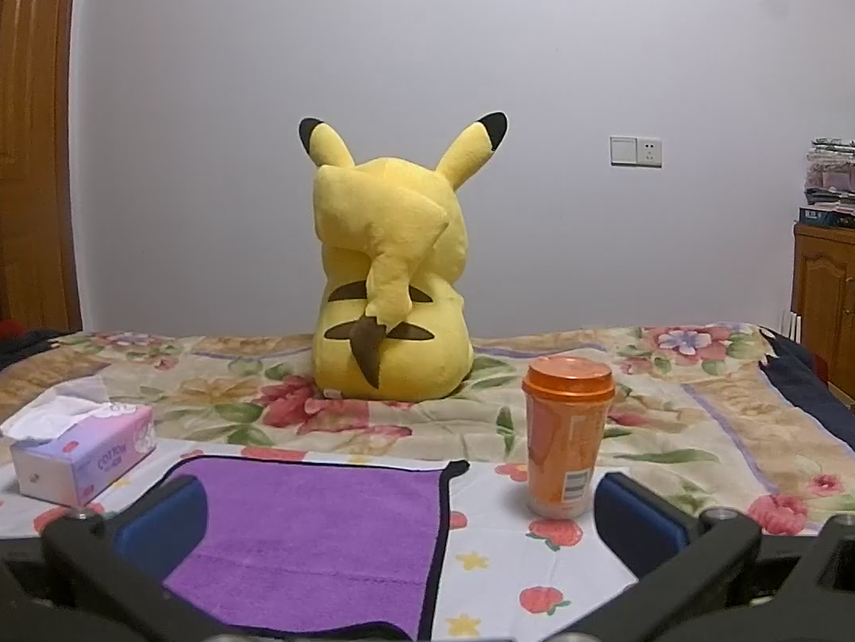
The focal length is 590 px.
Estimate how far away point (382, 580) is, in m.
0.407
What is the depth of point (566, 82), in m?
1.638
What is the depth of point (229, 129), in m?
1.788
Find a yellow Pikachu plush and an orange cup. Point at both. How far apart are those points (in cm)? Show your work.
Yellow Pikachu plush: at (390, 338), depth ~ 80.9 cm
Orange cup: at (570, 391), depth ~ 46.3 cm
Difference in the image plane ~ 16.1 cm
Depth difference = 80.9 - 46.3 = 34.6 cm
Distance = sqrt(difference in the image plane**2 + depth difference**2) = sqrt(16.1**2 + 34.6**2) = 38.2 cm
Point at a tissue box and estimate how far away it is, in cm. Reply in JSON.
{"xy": [67, 470], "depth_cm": 47.8}
